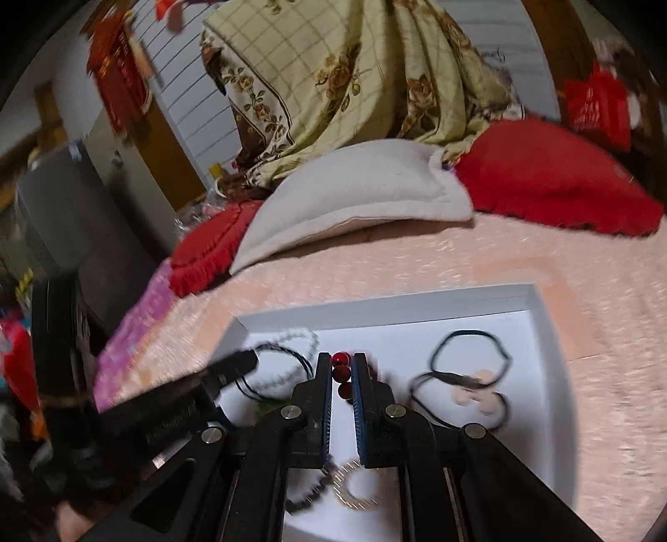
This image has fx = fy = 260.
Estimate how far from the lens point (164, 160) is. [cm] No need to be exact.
106cm
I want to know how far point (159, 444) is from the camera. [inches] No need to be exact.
3in
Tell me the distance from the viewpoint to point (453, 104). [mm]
596mm
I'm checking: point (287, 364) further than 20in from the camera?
no
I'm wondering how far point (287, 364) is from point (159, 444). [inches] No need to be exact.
7in
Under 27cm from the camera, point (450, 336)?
yes
